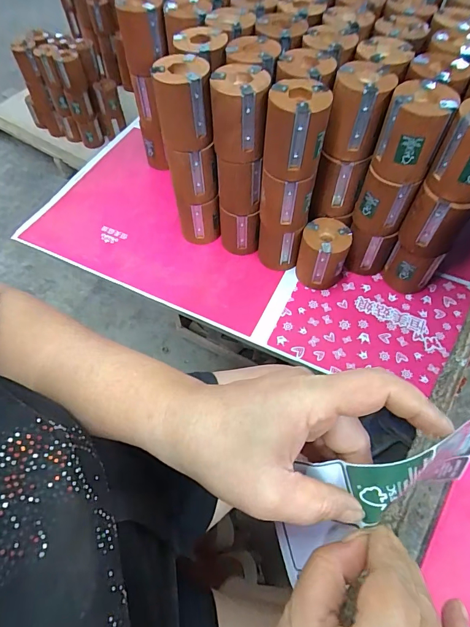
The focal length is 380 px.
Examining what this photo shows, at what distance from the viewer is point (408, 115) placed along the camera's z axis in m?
0.484

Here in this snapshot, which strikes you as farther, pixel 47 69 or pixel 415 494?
pixel 47 69

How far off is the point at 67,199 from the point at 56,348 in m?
0.715

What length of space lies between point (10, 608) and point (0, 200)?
5.158 feet

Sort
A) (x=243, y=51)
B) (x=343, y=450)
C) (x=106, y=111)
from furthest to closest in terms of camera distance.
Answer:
(x=106, y=111) → (x=243, y=51) → (x=343, y=450)

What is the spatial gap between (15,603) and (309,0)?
0.861 metres

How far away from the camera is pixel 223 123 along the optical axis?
0.538 m

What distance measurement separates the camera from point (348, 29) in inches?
23.79

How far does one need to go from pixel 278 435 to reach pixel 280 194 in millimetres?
477

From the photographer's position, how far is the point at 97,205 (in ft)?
2.703

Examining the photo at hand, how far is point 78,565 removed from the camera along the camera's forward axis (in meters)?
0.156

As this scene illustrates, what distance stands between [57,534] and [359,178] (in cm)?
60.3

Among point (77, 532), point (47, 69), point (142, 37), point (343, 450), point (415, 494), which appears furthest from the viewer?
point (47, 69)

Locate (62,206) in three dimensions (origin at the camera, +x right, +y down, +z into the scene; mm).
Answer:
(-369, -229, 821)

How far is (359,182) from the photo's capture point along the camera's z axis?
2.000ft

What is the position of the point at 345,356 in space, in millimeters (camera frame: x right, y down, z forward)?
(179, 70, 626)

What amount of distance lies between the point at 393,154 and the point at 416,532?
453 millimetres

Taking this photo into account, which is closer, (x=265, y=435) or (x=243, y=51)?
(x=265, y=435)

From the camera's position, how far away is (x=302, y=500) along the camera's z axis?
0.171m

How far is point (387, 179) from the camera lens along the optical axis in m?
0.549

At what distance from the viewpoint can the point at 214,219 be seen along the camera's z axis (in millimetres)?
707

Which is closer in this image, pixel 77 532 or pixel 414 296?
pixel 77 532

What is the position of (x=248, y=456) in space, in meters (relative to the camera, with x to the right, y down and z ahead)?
(0.006, 0.062, 0.168)
